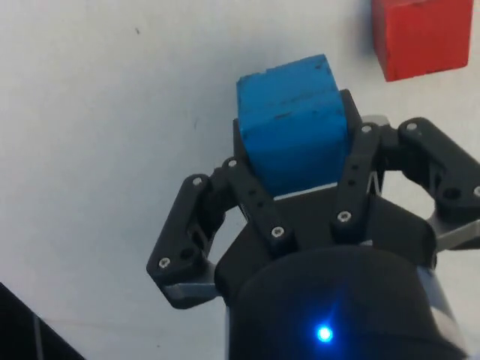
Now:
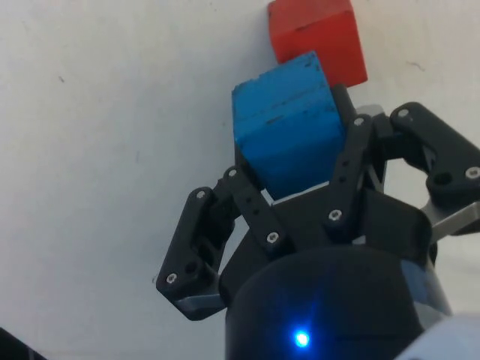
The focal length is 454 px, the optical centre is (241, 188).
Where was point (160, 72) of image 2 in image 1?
[243, 35]
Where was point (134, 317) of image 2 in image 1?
[150, 291]
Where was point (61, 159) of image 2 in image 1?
[116, 117]
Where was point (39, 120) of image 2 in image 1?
[103, 72]
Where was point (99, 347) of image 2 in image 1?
[106, 320]
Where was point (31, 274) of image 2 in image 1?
[54, 236]
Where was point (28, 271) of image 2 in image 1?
[51, 233]
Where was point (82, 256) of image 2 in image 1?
[113, 223]
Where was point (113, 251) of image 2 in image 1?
[146, 220]
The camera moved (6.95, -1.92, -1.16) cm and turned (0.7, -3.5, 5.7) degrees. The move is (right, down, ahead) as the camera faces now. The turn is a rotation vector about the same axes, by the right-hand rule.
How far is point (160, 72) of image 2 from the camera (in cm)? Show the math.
Same point in image 1: (243, 35)
Lens distortion: small
With the camera's turn undone = (243, 35) rotated by (-0.7, 3.5, -5.7) degrees = (256, 40)
Disparity in x = 256 - 160 = 96 px
Pixels from centre = 256 - 241 = 15 px
Depth = (focal length * move right - pixels from centre * move ahead) / disparity = (454 * 6.95 - 15 * (-1.16)) / 96 = (3155.3 - (-17.4)) / 96 = 3172.7 / 96 = 33.0 cm
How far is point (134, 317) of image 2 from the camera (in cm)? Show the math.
Same point in image 1: (150, 291)
Lens distortion: small
With the camera's turn undone = (150, 291) rotated by (-0.7, 3.5, -5.7) degrees = (189, 303)
Disparity in x = 189 - 134 = 55 px
Pixels from centre = 189 - 241 = -52 px
Depth = (focal length * move right - pixels from centre * move ahead) / disparity = (454 * 6.95 - (-52) * (-1.16)) / 55 = (3155.3 - 60.32) / 55 = 3094.98 / 55 = 56.3 cm
